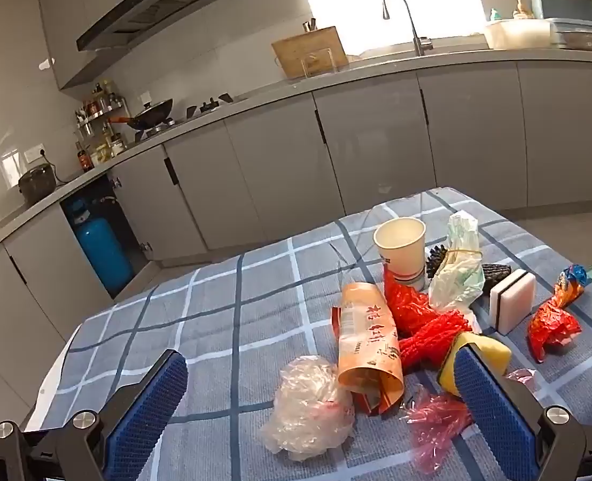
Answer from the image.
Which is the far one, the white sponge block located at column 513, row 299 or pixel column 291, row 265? Probably pixel column 291, row 265.
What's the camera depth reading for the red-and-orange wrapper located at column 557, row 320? It's roughly 24.1 centimeters from the lens.
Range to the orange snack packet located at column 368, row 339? Roughly 31.4 centimeters from the viewpoint.
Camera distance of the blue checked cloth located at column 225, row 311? Roughly 51.8 centimeters from the viewpoint.
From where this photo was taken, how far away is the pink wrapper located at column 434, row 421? 23.4 centimeters from the camera.
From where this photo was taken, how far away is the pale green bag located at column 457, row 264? 36.4 centimeters from the camera.
